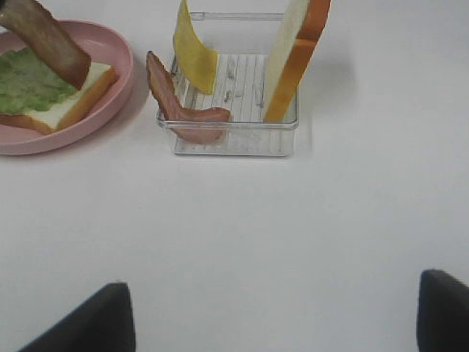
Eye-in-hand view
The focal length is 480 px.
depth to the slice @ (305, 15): 0.420 m
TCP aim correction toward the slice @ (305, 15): Right by 0.039 m, up by 0.060 m
